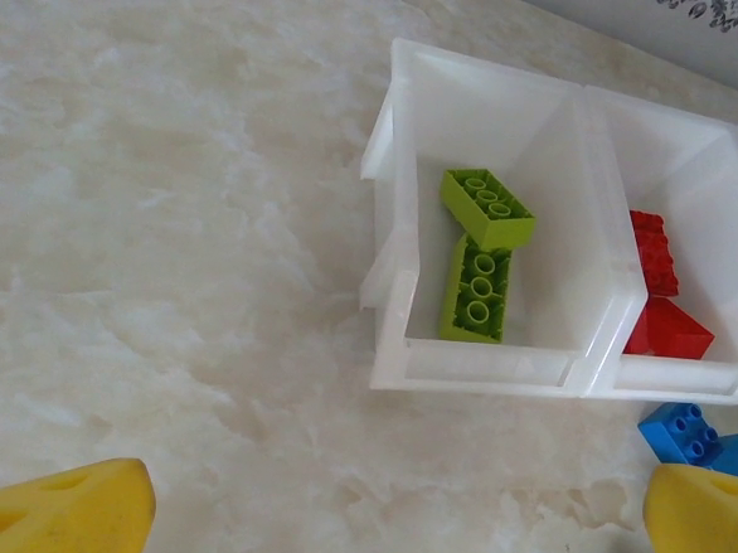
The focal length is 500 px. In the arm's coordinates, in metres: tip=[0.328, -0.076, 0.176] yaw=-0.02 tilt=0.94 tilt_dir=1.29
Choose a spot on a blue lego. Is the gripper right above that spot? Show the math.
Blue lego: at (675, 428)
Going straight down, the gripper lands at: (282, 515)
Gap right in the image ≈ 0.221 m
Gap up in the image ≈ 0.050 m
Image right, in the arm's axes = (cos(yaw), sin(yaw)) = (cos(-0.02), sin(-0.02)) = (1.000, -0.020)
Image up, in the arm's axes = (-sin(yaw), cos(yaw)) = (0.020, 1.000)
Move = gap right × image right + gap up × image up = 0.221 × (1.000, -0.020) + 0.050 × (0.020, 1.000) = (0.222, 0.046) m
New position = tip + move = (0.328, -0.076) + (0.222, 0.046) = (0.550, -0.030) m
Distance to move = √(0.222² + 0.046²) = 0.227 m
Lined up (within 0.02 m)? 0.227 ≥ 0.02, so no
